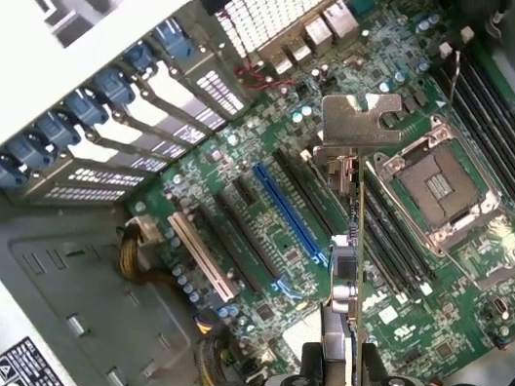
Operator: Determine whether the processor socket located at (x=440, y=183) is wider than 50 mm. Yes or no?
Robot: Yes
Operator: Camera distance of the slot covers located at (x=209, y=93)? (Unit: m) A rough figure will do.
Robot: Roughly 0.25 m
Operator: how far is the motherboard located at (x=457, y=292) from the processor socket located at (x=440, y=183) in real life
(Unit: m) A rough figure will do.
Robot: Roughly 0.09 m
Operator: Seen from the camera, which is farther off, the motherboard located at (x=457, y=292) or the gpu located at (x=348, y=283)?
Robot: The motherboard
